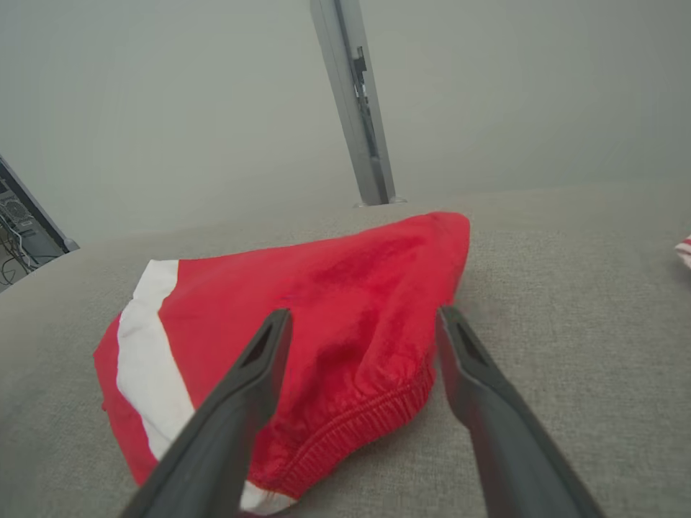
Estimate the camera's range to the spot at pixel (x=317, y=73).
Somewhere near 61.0 cm.
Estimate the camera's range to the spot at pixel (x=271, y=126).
Somewhere near 68.6 cm.
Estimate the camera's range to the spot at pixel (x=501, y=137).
Somewhere near 58.2 cm.
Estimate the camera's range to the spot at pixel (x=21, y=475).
Somewhere near 21.0 cm.
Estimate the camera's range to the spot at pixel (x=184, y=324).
Somewhere near 18.7 cm.
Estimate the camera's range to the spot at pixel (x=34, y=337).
Somewhere near 34.5 cm.
